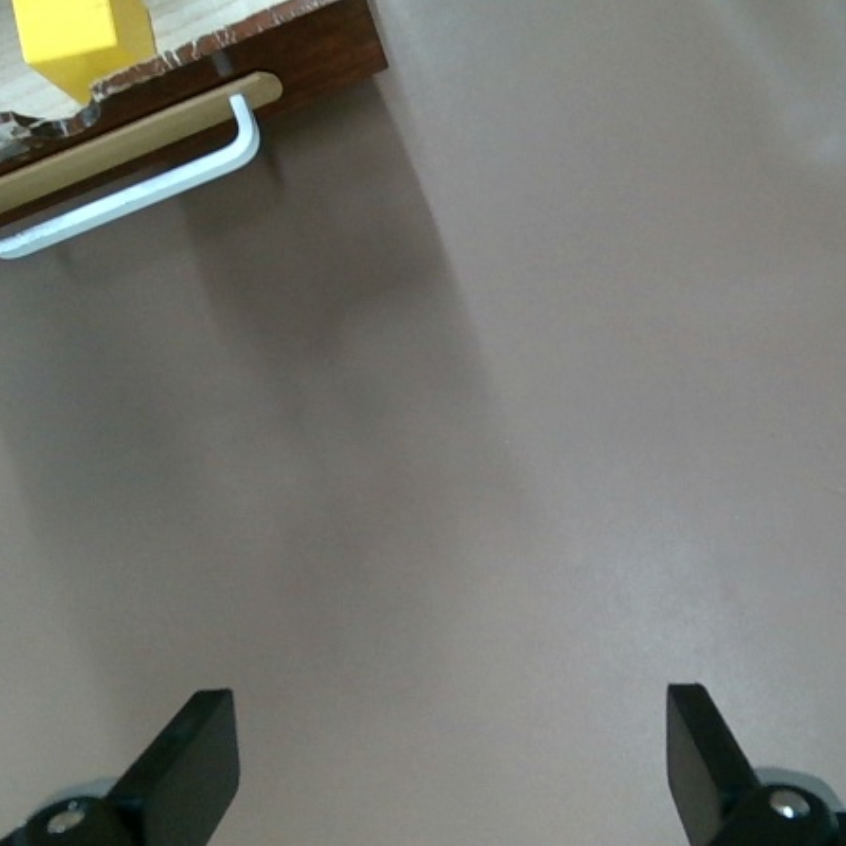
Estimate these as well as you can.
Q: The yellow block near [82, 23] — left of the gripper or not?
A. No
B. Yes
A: B
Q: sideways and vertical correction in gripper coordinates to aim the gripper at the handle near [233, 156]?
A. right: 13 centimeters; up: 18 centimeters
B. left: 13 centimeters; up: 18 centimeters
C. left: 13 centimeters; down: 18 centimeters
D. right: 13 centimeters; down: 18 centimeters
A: B
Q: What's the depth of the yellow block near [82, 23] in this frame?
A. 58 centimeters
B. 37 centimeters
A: B
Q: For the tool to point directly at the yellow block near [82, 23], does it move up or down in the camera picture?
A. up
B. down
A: A
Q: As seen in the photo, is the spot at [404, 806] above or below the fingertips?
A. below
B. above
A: A
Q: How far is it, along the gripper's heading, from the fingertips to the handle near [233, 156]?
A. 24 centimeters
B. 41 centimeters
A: A
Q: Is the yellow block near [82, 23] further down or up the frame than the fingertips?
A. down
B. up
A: B
